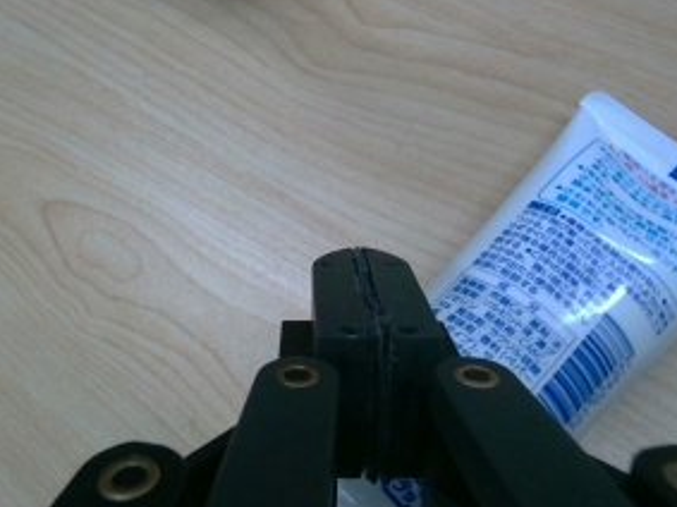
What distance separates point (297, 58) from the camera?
about 18.3 centimetres

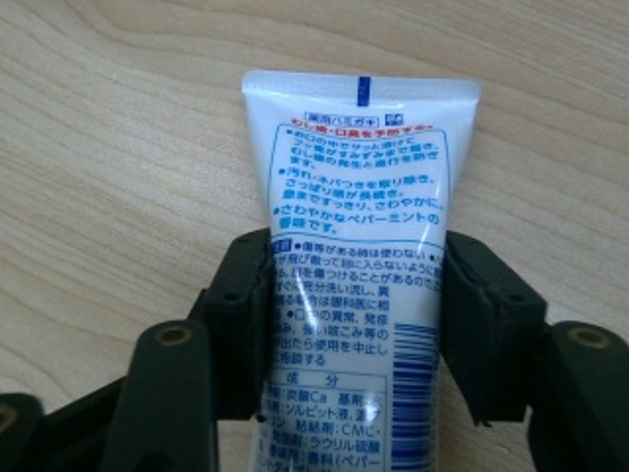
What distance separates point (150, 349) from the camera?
about 6.3 centimetres

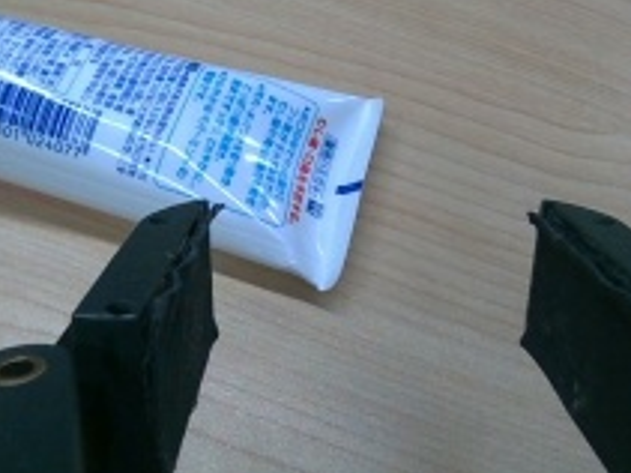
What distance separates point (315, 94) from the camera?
about 17.6 centimetres

